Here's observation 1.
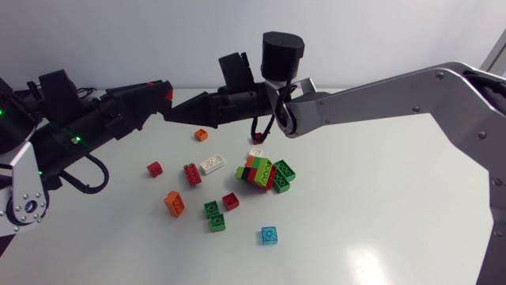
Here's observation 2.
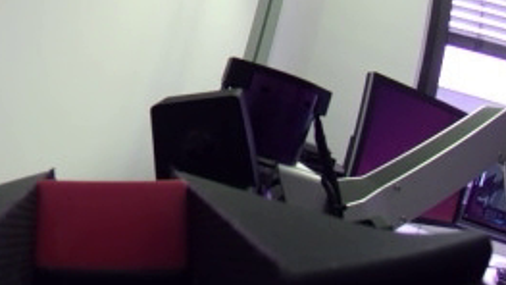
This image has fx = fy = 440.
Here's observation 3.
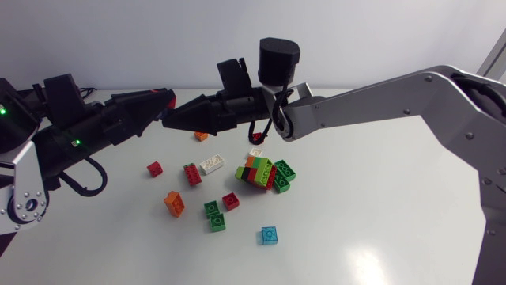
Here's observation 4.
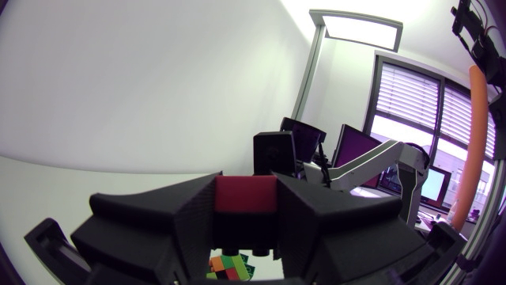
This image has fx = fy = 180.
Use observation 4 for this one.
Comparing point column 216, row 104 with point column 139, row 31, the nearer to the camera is point column 139, row 31.
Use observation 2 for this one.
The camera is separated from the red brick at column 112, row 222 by 87 millimeters.
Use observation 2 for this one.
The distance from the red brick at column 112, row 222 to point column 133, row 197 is 7 millimeters.
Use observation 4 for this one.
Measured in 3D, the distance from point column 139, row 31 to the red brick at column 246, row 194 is 672 millimeters.
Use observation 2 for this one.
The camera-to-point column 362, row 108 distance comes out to 1361 millimeters.
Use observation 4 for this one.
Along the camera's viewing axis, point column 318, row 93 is 1972 millimeters out.
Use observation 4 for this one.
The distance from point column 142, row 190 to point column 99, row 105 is 332 millimeters.
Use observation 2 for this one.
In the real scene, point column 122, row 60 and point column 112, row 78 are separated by 48 millimeters, point to point.
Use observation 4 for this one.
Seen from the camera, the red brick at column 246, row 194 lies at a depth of 94 millimeters.
